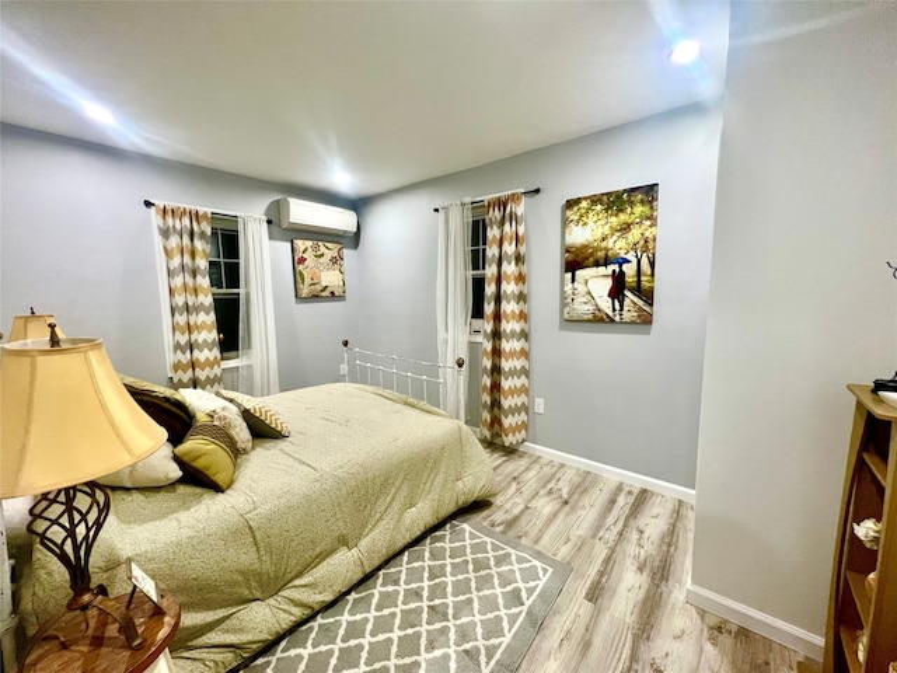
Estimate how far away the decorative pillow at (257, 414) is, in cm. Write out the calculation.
Endpoints: (215, 393), (288, 436)
Physical size ≈ 45.2 cm
Apparent size = √((288 − 215)² + (436 − 393)²) = 85 px
Focal length ≈ 360 px
Distance = focal length × physical size ÷ apparent size = 360 × 45.2 ÷ 85 = 191.4 cm
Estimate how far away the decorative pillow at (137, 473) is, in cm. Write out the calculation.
Endpoints: (97, 482), (170, 443)
Physical size ≈ 31.9 cm
Apparent size = √((170 − 97)² + (482 − 443)²) = 83 px
Distance = focal length × physical size ÷ apparent size = 360 × 31.9 ÷ 83 = 138.4 cm
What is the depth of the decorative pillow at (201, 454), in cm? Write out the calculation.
Endpoints: (175, 446), (229, 488)
Physical size ≈ 27.4 cm
Apparent size = √((229 − 175)² + (488 − 446)²) = 68 px
Distance = focal length × physical size ÷ apparent size = 360 × 27.4 ÷ 68 = 145.1 cm
